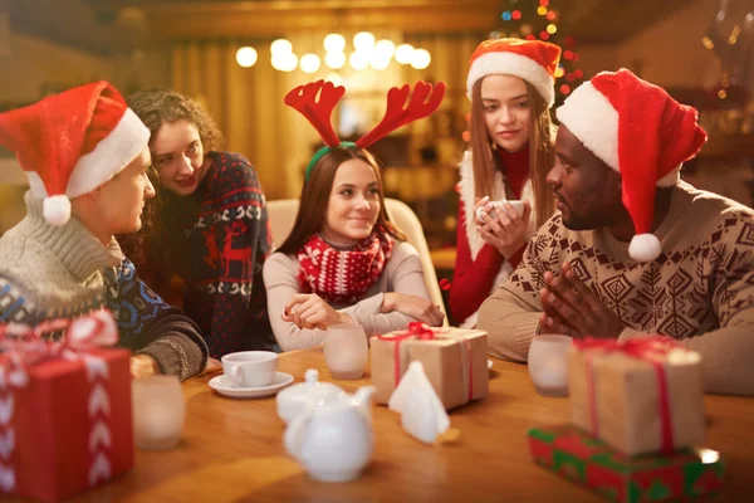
From the viewpoint of this photo, the red santa hat seen at (633,142) is 1.81 m away.
From the viewpoint of this photo, the reindeer antler headband seen at (380,131) is 2.36 m away.
From the viewpoint of this photo, the white teapot seen at (333,436) is 1.37 m away.
From the viewpoint of this photo, the knitted scarf seen at (343,267) is 2.41 m away.
